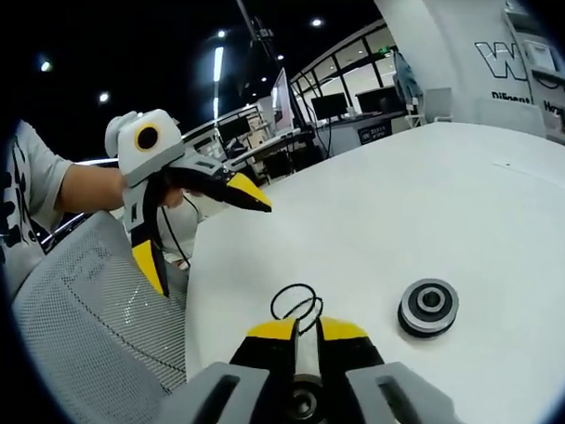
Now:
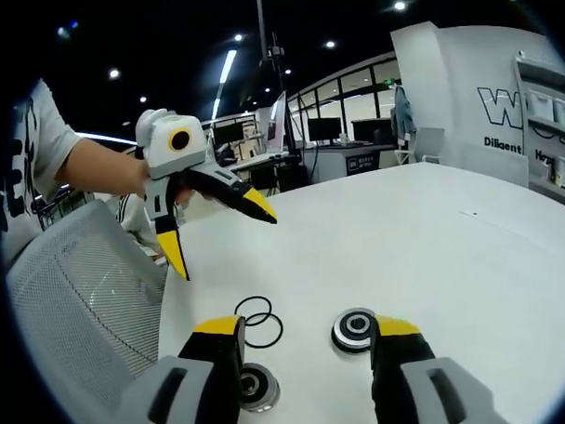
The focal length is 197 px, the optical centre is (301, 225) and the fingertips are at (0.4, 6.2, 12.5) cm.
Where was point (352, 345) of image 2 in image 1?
[427, 329]
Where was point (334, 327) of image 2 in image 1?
[401, 308]
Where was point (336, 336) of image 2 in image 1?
[406, 318]
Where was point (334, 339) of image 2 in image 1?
[402, 324]
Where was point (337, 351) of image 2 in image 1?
[409, 339]
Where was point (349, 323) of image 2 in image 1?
[421, 299]
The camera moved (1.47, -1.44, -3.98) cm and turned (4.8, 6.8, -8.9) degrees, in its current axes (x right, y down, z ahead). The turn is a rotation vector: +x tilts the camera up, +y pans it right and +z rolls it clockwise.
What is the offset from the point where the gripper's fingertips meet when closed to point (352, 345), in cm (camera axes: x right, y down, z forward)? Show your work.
Match in image 1: (427, 329)
Lens distortion: too large to triangulate
Depth ≈ 12.9 cm
Right of the camera ≈ 4.0 cm
Down from the camera ≈ 9.4 cm
From the fingertips = (right, down, depth) - fingertips = (4.0, 9.4, 12.9) - (0.4, 6.2, 12.5) = (3.6, 3.2, 0.4) cm
Would closing now pinch that exact spot? no
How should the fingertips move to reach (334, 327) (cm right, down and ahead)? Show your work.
Match in image 1: (401, 308)
Lens distortion: too large to triangulate
Depth ≈ 14.7 cm
Right of the camera ≈ 2.7 cm
Down from the camera ≈ 8.6 cm
From the fingertips = (right, down, depth) - fingertips = (2.7, 8.6, 14.7) - (0.4, 6.2, 12.5) = (2.3, 2.4, 2.2) cm
Would closing now pinch that exact spot? no
